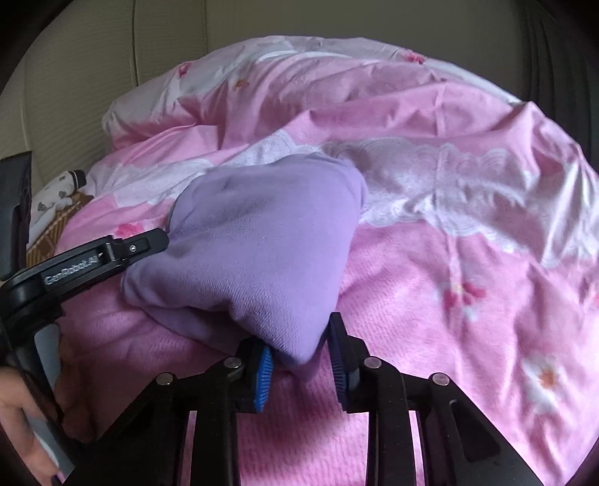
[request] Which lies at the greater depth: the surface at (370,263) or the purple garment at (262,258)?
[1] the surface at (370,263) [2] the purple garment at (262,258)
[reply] 1
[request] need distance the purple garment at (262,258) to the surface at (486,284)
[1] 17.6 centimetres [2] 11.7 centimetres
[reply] 1
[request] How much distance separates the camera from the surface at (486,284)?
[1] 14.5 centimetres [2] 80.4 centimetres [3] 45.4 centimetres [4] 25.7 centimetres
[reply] 1
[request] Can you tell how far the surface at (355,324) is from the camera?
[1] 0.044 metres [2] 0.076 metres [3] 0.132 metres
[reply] 3
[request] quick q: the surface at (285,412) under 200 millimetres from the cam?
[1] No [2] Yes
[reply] 2
